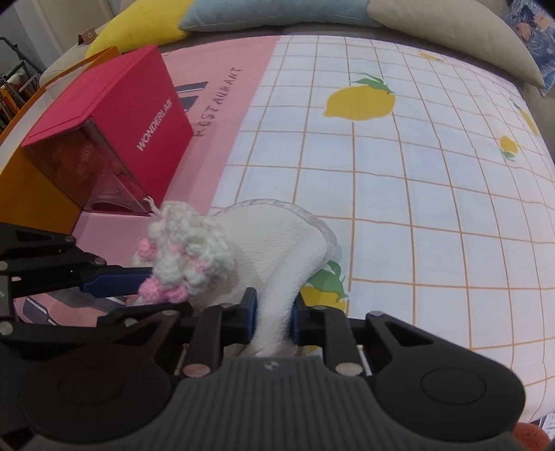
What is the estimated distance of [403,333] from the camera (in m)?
0.075

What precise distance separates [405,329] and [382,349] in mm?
16

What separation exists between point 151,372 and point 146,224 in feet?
0.640

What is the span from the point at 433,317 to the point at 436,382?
13.3 centimetres

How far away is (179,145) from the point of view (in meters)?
0.245

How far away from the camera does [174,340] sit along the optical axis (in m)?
0.077

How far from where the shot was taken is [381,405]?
0.137 feet

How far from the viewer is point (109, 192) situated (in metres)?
0.200

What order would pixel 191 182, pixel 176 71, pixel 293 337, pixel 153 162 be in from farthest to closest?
pixel 176 71
pixel 191 182
pixel 153 162
pixel 293 337

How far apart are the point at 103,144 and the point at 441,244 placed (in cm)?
26.7

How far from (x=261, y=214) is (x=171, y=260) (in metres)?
0.068

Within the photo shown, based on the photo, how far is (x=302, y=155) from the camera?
233 mm

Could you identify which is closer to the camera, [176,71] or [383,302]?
[383,302]

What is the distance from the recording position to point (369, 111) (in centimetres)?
25.5

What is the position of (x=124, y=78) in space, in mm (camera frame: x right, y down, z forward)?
(-113, -116, 145)

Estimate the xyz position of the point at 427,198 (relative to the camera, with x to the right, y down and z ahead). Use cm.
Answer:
(13.4, -3.0, 19.7)

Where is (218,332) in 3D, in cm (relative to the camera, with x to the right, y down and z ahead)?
(-1.8, 3.2, 7.9)

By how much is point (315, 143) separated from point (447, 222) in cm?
14.3

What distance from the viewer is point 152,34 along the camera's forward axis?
43.5 cm

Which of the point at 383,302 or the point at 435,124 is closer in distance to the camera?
the point at 383,302

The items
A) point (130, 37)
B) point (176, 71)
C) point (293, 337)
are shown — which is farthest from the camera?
point (130, 37)

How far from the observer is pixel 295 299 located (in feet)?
0.387

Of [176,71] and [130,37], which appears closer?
[176,71]
